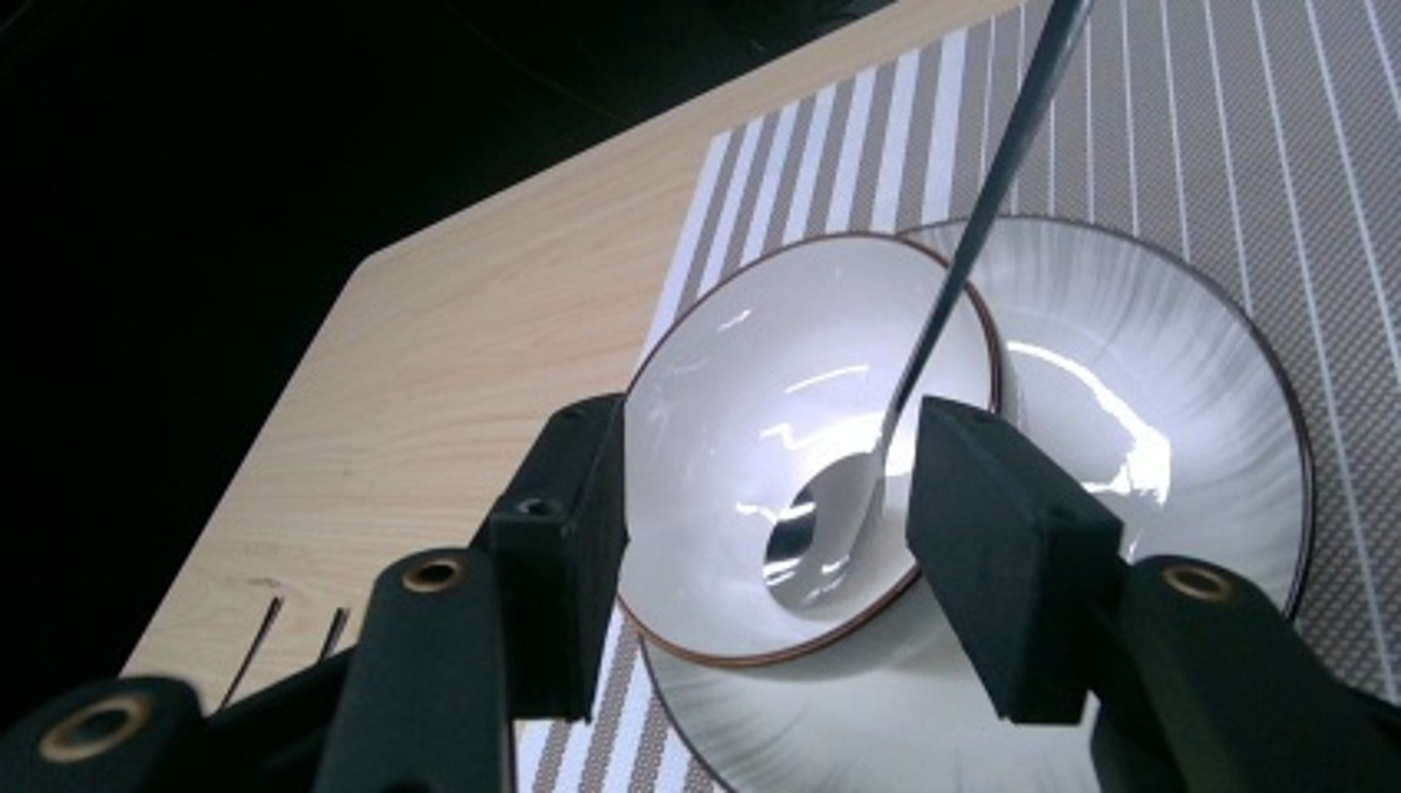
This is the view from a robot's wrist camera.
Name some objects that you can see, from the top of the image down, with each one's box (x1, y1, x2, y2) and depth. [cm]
- metal spoon: [763, 0, 1094, 608]; 19.9 cm
- striped placemat: [519, 0, 1401, 790]; 21.7 cm
- white plate: [644, 218, 1312, 790]; 18.9 cm

